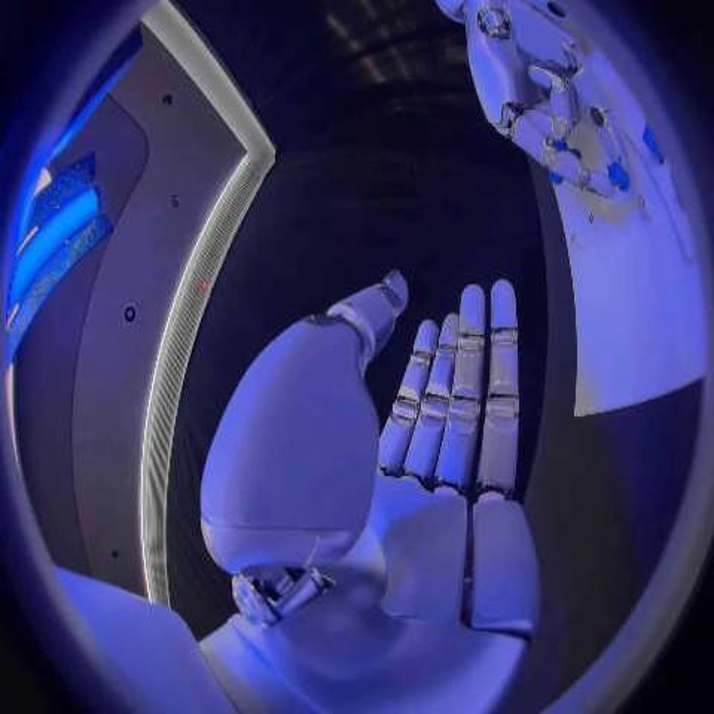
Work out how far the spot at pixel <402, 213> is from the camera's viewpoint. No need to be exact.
67 cm
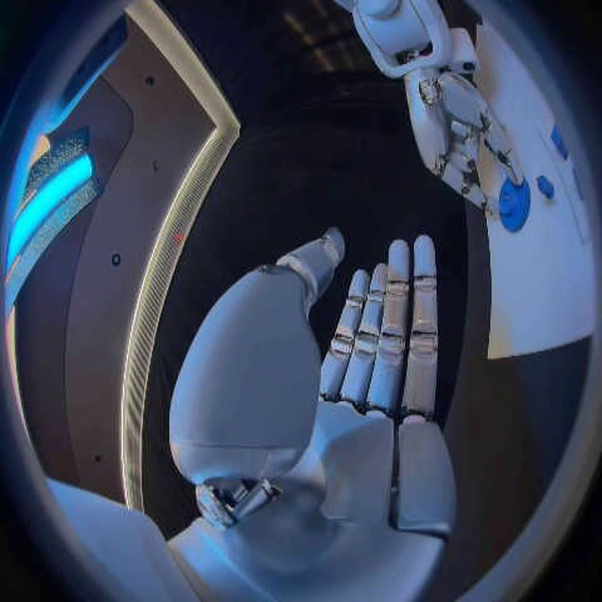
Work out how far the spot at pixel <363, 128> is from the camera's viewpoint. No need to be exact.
73 cm
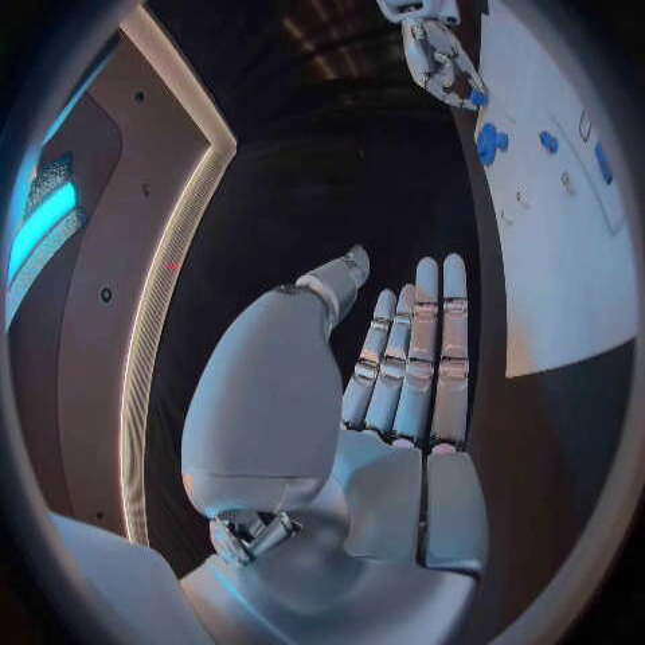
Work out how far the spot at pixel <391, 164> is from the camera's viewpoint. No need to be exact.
66 cm
